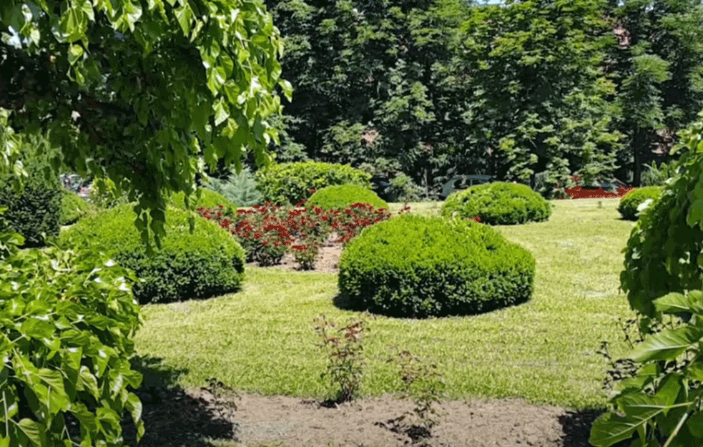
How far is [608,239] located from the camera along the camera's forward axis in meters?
12.8

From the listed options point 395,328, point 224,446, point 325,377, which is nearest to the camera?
point 224,446

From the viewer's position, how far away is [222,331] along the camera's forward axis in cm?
729

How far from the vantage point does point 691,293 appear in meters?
1.46

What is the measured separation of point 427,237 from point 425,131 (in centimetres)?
2437

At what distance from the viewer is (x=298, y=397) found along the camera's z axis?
16.9 ft

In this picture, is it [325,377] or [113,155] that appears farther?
[325,377]

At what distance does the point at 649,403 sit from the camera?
52.2 inches

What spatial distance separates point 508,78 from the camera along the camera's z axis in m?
27.2

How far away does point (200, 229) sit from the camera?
29.5 ft

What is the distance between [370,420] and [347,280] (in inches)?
133

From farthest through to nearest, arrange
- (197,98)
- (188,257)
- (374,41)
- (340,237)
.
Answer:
(374,41) → (340,237) → (188,257) → (197,98)

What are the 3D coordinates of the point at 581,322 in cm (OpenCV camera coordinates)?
(259, 111, 740)

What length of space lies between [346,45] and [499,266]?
24.5m

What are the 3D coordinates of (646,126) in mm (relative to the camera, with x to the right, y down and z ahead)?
(13622, -4464, 30391)

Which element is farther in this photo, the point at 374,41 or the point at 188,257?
the point at 374,41

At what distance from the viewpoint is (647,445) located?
1334 mm

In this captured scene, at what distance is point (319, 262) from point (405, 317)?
3722mm

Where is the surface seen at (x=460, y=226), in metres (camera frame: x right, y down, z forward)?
(1.36, 0.04, 8.14)

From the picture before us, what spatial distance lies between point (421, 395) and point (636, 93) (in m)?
29.0

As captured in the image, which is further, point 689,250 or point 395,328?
point 395,328

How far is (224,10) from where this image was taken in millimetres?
2506

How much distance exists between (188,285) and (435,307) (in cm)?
333
